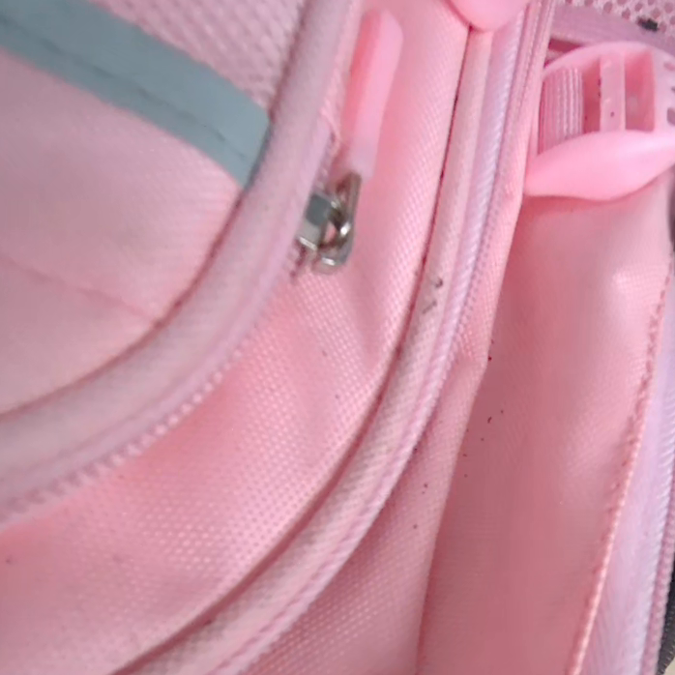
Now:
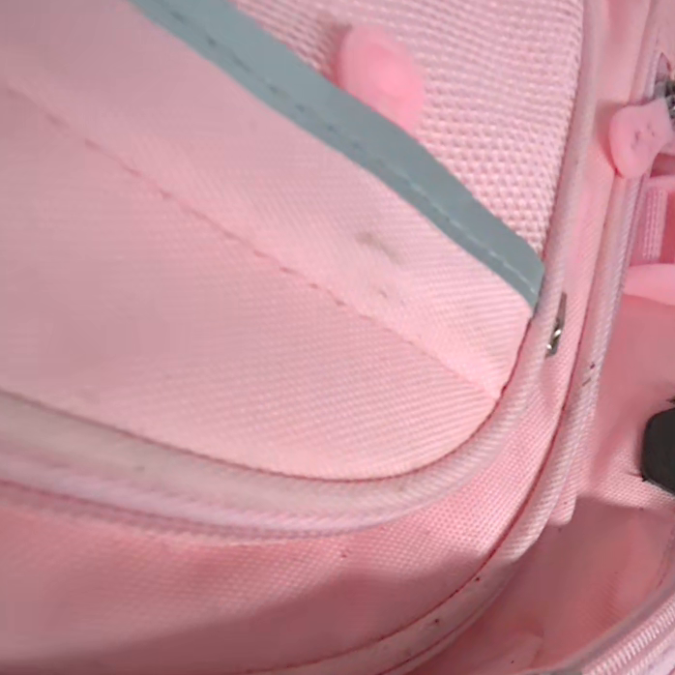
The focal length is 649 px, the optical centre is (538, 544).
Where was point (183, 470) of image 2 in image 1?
out of view
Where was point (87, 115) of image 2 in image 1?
out of view
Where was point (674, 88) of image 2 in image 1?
out of view
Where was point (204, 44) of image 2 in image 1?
out of view
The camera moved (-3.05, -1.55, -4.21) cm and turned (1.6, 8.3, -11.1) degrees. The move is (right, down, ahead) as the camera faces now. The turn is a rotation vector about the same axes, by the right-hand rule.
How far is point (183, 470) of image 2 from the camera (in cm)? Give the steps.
Match in image 1: out of view, so can't triangulate
Depth by eye ≈ 7.5 cm
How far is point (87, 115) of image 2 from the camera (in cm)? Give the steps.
Match in image 1: out of view, so can't triangulate
Depth by eye ≈ 6.7 cm
